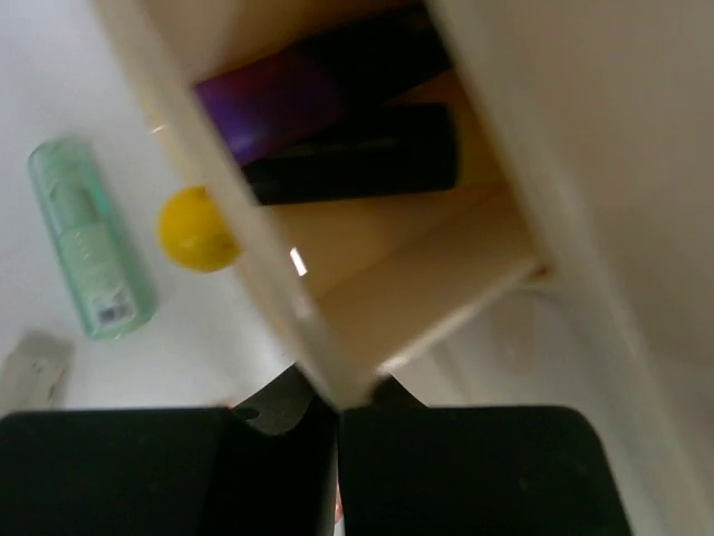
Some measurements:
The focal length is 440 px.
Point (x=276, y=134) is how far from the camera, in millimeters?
About 107 millimeters
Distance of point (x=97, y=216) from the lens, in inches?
About 7.3 inches
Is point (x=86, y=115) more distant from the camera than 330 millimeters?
No
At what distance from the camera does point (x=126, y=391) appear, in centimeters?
About 19.8 centimeters
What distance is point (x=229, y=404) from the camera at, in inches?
About 8.4 inches
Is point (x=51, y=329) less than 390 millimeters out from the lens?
Yes
